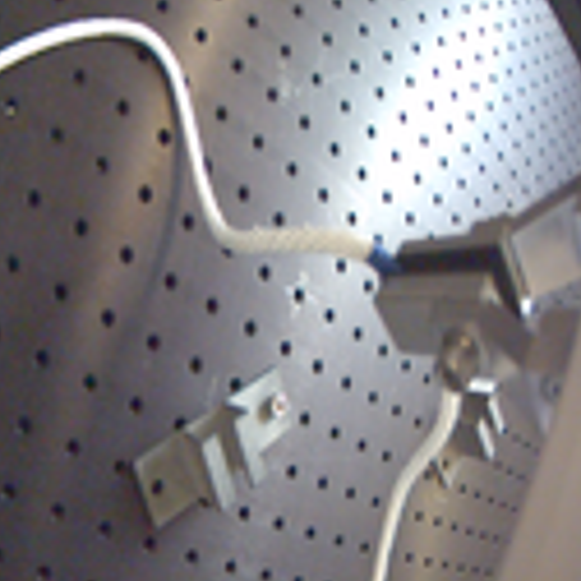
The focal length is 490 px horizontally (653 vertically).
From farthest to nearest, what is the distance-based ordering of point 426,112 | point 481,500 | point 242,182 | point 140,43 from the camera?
point 481,500 → point 426,112 → point 242,182 → point 140,43

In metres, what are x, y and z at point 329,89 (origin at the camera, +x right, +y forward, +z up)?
(0.024, 0.292, 0.094)

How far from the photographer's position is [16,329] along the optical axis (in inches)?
7.57

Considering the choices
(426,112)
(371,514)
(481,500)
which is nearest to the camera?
(371,514)

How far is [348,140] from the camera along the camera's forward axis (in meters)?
0.30

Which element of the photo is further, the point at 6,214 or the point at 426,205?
the point at 426,205

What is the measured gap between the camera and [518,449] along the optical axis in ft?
1.37

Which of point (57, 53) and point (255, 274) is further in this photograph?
point (255, 274)

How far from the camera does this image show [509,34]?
0.42m

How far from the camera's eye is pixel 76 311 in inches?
8.19

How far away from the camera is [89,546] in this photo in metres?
0.21

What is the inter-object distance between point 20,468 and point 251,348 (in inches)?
5.02

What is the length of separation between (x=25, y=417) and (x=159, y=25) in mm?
160

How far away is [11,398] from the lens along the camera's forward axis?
190 millimetres

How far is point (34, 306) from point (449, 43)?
33.5 cm

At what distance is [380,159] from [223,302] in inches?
5.29

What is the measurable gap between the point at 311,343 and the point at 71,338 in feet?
0.45

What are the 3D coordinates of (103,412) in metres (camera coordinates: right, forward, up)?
(-0.088, 0.215, -0.043)

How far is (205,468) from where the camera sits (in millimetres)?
218

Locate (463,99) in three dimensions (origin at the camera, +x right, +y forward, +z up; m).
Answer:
(0.142, 0.371, 0.119)

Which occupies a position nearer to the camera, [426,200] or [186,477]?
[186,477]

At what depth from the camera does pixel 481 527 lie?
0.38 metres

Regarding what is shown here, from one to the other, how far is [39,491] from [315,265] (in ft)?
0.58
